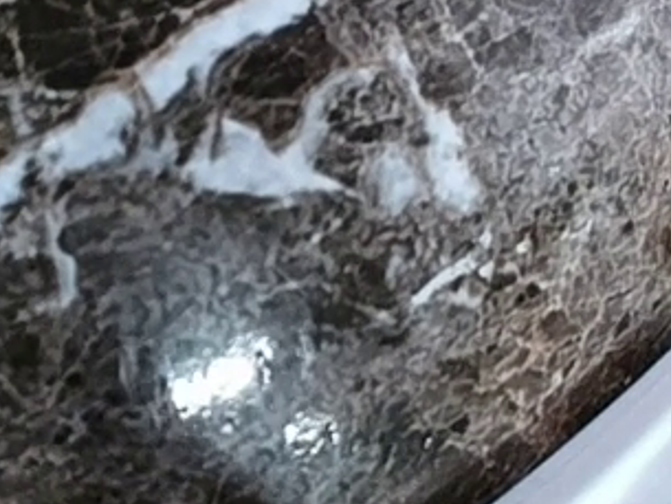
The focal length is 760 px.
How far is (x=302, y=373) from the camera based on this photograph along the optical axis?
100 mm

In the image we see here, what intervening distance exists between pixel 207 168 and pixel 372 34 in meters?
0.028

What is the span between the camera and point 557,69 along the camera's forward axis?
11.3 cm

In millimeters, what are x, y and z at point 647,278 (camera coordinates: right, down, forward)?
(58, 5, 133)

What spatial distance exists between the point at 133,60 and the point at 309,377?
0.154 ft

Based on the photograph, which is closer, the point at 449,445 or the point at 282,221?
the point at 282,221

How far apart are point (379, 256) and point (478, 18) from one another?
37mm

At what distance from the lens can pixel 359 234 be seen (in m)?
0.100

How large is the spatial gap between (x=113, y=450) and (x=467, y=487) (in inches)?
2.36

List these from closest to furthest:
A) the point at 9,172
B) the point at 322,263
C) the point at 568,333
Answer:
the point at 9,172, the point at 322,263, the point at 568,333

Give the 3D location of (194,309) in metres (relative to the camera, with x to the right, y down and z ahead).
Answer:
(-0.017, 0.007, 0.091)

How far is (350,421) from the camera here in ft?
0.345

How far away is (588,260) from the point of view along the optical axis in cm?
12.3

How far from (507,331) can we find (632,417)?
3.0cm

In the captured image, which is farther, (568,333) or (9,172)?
(568,333)

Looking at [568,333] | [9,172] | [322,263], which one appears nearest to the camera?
[9,172]

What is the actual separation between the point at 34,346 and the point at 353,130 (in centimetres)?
4.8

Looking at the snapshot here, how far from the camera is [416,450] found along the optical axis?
0.112 m

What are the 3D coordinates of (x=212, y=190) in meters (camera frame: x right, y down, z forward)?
(-0.015, -0.007, 0.089)

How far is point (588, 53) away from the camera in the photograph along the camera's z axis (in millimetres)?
116

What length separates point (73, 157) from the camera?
0.080 m

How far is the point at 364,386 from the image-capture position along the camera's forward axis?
0.105 meters

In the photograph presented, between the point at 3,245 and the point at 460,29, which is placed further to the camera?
the point at 460,29
